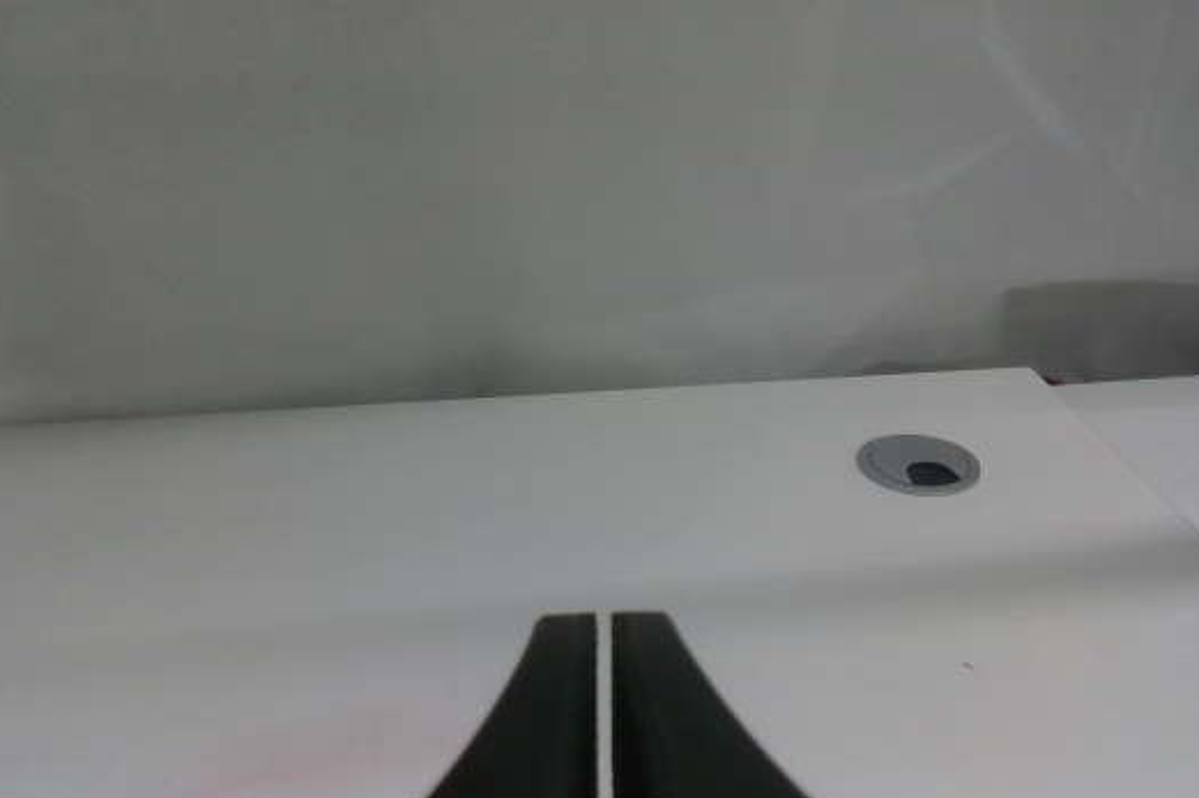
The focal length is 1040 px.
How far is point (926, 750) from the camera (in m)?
0.364
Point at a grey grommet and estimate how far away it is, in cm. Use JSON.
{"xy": [919, 463], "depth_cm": 53.9}
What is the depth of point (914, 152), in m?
0.611
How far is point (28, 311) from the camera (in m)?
0.571
